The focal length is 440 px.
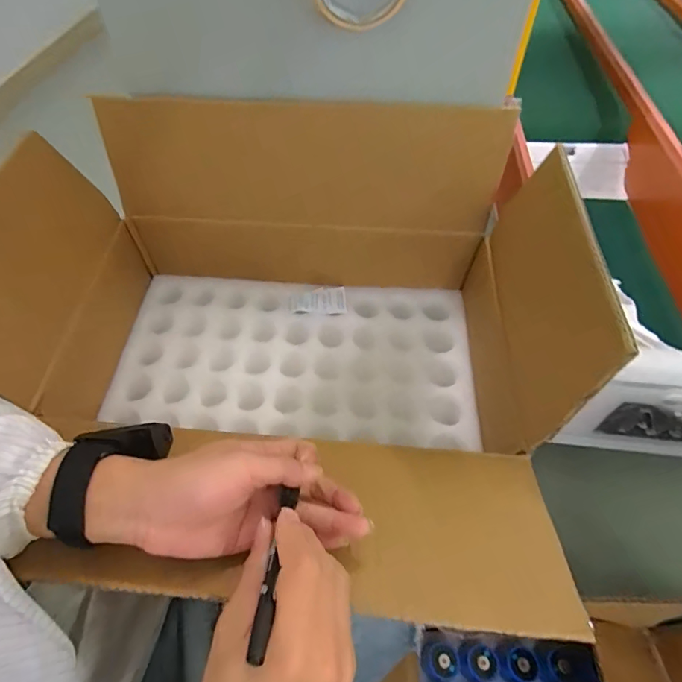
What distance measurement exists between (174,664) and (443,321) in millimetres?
486

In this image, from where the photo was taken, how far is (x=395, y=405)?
1.822 ft

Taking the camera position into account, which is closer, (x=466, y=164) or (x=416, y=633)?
(x=416, y=633)

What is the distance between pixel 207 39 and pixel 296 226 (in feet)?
0.805

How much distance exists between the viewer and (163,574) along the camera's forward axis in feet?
0.948

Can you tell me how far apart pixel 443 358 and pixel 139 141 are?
1.494ft

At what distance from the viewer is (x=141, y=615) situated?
0.362 m

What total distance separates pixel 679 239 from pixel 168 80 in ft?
2.171

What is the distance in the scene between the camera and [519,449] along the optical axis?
41.2cm

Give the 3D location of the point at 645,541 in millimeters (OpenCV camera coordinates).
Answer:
(853, 563, 1294)

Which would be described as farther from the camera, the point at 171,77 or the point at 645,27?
the point at 645,27

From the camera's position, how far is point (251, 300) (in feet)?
2.076

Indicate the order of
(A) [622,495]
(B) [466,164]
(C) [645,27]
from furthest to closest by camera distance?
(A) [622,495] → (C) [645,27] → (B) [466,164]

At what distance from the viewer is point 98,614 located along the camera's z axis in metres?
0.347

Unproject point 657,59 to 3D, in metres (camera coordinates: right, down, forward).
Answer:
(0.547, -0.489, 0.791)

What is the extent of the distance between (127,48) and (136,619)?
471mm

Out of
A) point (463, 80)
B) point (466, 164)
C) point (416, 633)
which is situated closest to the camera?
point (416, 633)

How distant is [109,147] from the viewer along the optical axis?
491 millimetres

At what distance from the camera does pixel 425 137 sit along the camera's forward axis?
47.5 cm

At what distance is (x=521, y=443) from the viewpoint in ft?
1.361

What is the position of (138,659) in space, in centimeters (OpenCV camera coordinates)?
(-16.5, 25.8, 34.5)

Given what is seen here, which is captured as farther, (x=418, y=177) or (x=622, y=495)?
(x=622, y=495)

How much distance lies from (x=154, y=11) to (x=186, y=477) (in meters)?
0.325
